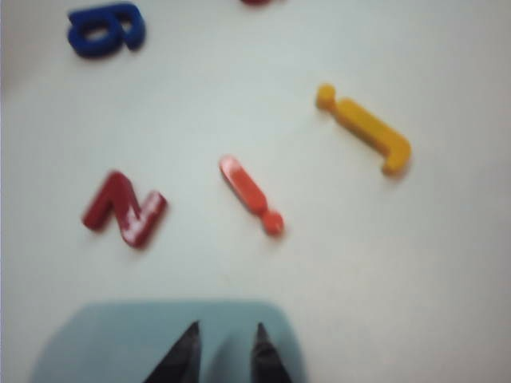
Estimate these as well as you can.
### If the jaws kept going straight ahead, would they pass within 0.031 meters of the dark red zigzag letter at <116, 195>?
No

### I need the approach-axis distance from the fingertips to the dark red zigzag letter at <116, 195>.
4.5 centimeters

